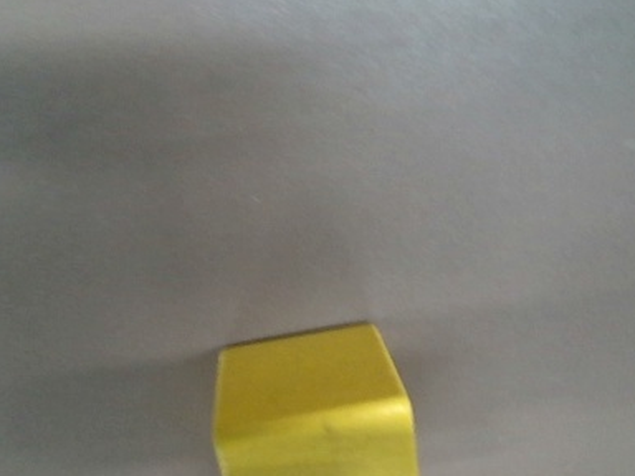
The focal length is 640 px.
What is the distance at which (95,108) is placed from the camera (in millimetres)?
178

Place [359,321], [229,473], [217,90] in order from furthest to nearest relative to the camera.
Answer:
1. [359,321]
2. [217,90]
3. [229,473]

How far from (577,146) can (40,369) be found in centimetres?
17.8

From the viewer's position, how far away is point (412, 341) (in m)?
0.204

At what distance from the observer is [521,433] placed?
216 millimetres

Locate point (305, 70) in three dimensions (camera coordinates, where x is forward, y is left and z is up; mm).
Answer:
(179, 3, 46)

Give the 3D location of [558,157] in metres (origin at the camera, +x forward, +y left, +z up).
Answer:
(0.190, -0.071, 0.024)

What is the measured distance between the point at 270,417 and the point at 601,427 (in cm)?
12.7

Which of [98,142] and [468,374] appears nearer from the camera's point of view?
[98,142]

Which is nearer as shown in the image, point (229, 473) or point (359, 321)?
point (229, 473)

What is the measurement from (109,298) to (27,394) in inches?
1.72

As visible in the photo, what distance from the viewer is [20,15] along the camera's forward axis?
17.1 cm

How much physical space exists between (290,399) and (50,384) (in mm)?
86

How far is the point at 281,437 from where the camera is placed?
15.3cm

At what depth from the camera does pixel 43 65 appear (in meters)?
0.175

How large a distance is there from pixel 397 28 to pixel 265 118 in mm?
44

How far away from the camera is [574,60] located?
0.183 m

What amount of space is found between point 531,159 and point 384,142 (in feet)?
0.145

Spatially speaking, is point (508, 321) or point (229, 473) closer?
point (229, 473)

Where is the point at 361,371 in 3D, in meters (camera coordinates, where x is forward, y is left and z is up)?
(0.172, -0.012, -0.036)

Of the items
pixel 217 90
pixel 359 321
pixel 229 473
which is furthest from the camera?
pixel 359 321

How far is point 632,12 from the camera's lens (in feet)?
0.590

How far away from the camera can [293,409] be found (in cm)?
16.0
